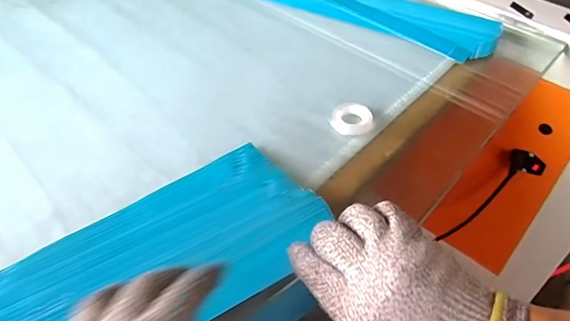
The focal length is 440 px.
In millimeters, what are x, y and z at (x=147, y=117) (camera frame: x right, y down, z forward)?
(-148, -48, 497)

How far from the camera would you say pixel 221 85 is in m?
0.529

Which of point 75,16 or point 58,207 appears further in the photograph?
point 75,16

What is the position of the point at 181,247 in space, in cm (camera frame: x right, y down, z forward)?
(-8.2, 6.9, 37.3)

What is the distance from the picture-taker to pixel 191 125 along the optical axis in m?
0.487

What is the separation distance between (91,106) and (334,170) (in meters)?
0.282

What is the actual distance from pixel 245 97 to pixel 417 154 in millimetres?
398

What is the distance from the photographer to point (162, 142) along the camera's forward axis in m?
0.474

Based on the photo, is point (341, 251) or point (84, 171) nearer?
point (341, 251)

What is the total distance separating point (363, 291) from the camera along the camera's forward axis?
9.54 inches

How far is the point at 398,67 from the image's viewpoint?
0.545 m

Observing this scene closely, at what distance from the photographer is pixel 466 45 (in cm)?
55.6

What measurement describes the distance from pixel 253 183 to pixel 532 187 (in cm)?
58.3

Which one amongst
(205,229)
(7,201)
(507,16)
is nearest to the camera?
(205,229)

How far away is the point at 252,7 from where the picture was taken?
655mm

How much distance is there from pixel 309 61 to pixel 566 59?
0.368 meters

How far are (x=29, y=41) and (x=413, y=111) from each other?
497 millimetres

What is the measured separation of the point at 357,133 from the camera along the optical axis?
466 mm

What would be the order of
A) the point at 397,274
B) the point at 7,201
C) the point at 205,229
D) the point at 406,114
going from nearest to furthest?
the point at 397,274 → the point at 205,229 → the point at 7,201 → the point at 406,114

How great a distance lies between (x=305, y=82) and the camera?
1.738ft

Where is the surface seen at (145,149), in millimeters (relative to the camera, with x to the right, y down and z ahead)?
(-141, -12, 468)

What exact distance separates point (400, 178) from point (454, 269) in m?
0.559

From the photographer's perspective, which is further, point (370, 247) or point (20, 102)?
point (20, 102)
